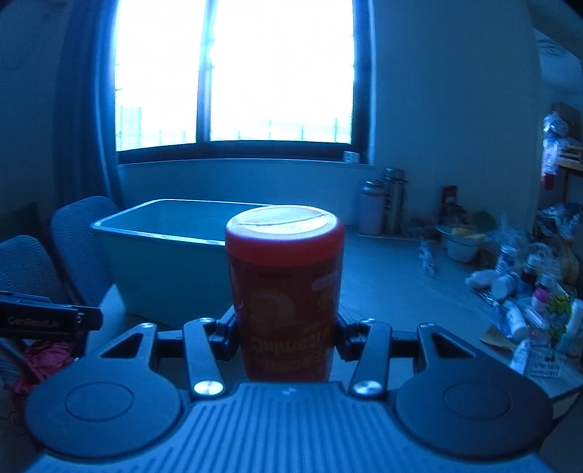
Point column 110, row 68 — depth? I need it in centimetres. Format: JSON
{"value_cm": 83.7}
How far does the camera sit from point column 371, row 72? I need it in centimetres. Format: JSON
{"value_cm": 92.6}
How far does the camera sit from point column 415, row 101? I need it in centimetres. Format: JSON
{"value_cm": 82.5}
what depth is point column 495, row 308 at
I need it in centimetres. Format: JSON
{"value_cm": 44.9}
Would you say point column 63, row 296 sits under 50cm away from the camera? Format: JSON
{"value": false}
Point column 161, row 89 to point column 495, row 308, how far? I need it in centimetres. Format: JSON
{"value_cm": 155.3}
